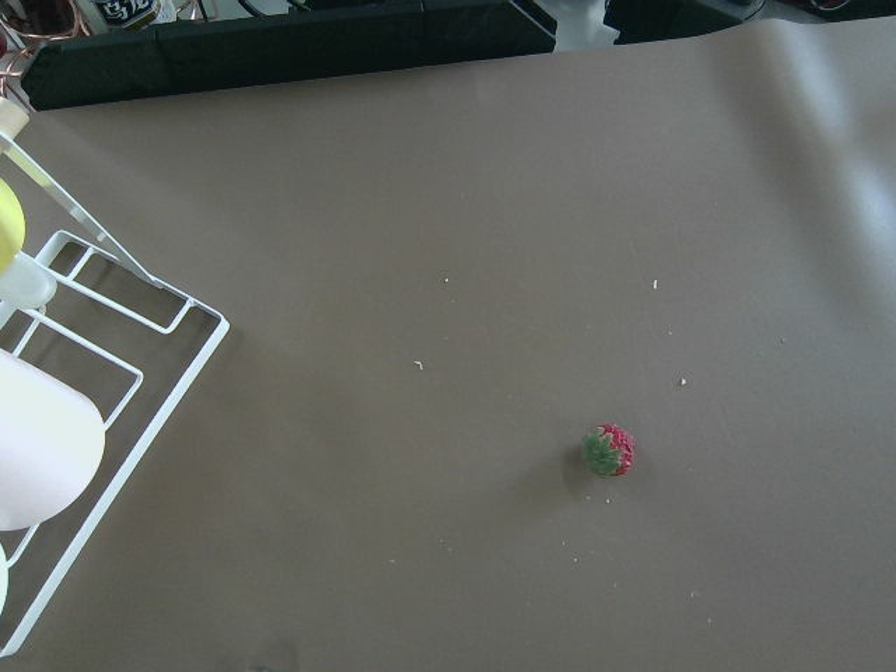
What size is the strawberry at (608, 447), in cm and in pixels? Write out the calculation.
Actual size: about 3.0 cm
Opposite edges: (608, 424), (608, 475)
Size in the image = 475 - 424 = 51 px
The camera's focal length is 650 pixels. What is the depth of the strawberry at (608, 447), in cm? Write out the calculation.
Depth = focal length * actual size / size in the image = 650 * 3.0 / 51 = 38.2 cm
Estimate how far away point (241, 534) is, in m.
0.39
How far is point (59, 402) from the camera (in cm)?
30.0
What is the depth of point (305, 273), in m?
0.45
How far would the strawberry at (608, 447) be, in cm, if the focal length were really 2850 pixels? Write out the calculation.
Depth = focal length * actual size / size in the image = 2850 * 3.0 / 51 = 167.6 cm
